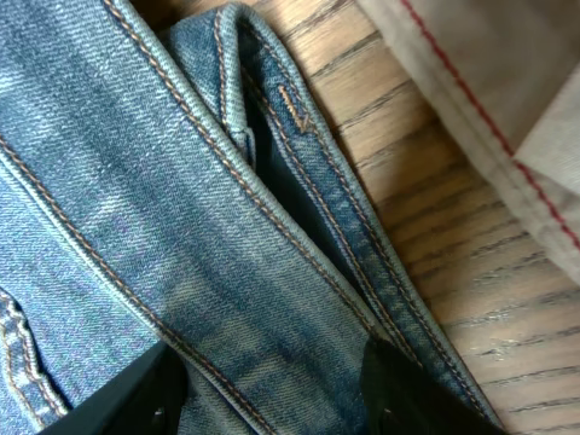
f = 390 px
What distance is the point at (249, 75) from the camera at?
[A] 0.018m
[B] 0.081m
[C] 0.038m
[D] 0.008m
Answer: [B]
What distance is the point at (567, 48) from the camera at?
[A] 0.043m
[B] 0.065m
[C] 0.028m
[D] 0.019m
Answer: [B]
What distance is the point at (151, 209) from the camera at?
[A] 0.046m
[B] 0.085m
[C] 0.154m
Answer: [B]
